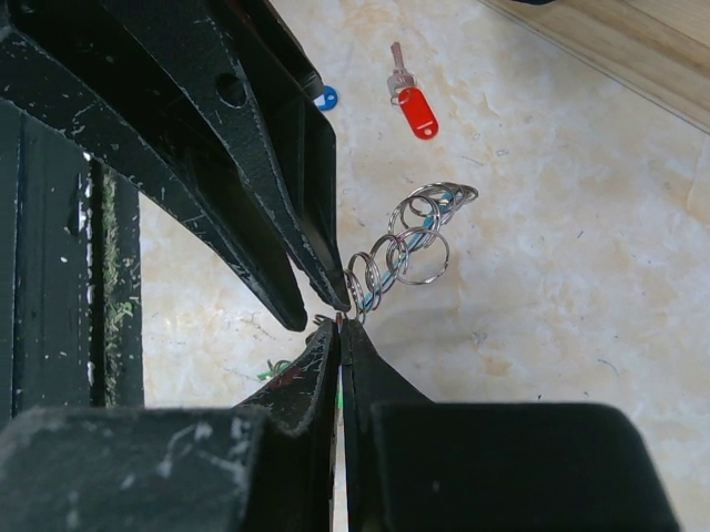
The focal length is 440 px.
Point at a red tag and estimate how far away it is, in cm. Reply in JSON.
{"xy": [417, 111], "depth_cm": 36.7}
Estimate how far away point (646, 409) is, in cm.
32.0
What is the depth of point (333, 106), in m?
0.37
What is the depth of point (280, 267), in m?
0.16
